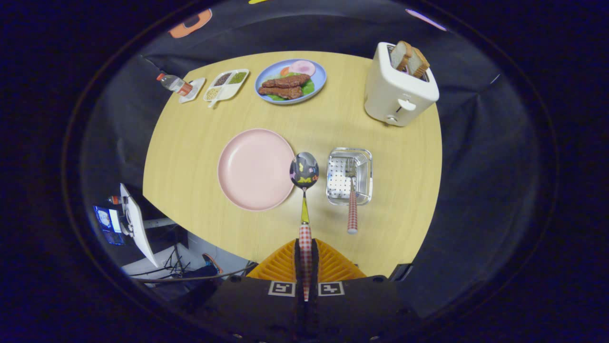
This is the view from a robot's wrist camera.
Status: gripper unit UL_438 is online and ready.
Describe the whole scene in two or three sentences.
A wide fisheye view looks down on a light wooden table with a pink plate, a blue dish of food, a white toaster holding bread, and a clear container with a fork lying across it. A gripper at the bottom edge holds a spoon with a checked handle over the table. Dark fabric surrounds the table, and a screen is visible at the lower left.

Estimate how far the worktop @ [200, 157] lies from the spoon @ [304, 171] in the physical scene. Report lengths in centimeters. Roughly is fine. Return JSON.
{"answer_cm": 37}

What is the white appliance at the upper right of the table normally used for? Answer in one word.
Toasting

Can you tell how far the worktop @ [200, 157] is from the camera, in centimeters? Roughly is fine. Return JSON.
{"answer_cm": 37}

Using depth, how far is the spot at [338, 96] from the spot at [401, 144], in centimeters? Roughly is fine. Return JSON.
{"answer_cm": 21}

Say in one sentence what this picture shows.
A gripper holds a spoon above a wooden table set with a plate, a dish of food, a toaster and a clear container.

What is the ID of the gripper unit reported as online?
UL_438

